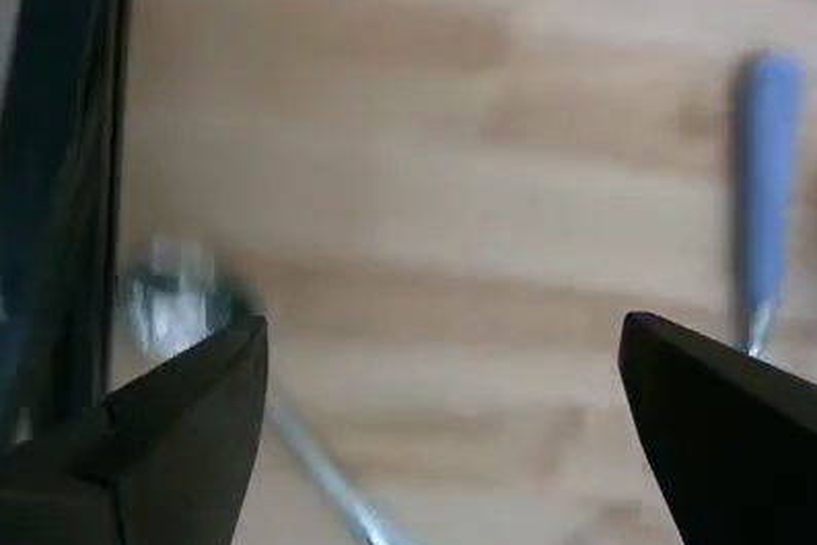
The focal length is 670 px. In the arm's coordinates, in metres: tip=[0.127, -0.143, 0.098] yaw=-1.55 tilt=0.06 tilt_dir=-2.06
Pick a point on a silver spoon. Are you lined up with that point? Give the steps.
Silver spoon: pixel (184, 293)
Spot straight below the gripper: (399, 155)
Offset right in the image: about -0.073 m
Offset up in the image: about -0.045 m
Image right, in the arm's axes = (cos(yaw), sin(yaw)) = (cos(-1.55), sin(-1.55)) = (0.021, -1.000)
Image up, in the arm's axes = (-sin(yaw), cos(yaw)) = (1.000, 0.021)
Move = offset right * image right + offset up * image up = -0.073 * (0.021, -1.000) + (-0.045) * (1.000, 0.021) = (-0.047, 0.072) m
Goal = tip + move = (0.127, -0.143) + (-0.047, 0.072) = (0.080, -0.071) m
Distance to move = sqrt((-0.047)^2 + 0.072^2) = 0.086 m
Lined up (within 0.02 m)? 0.086 >= 0.02, so no
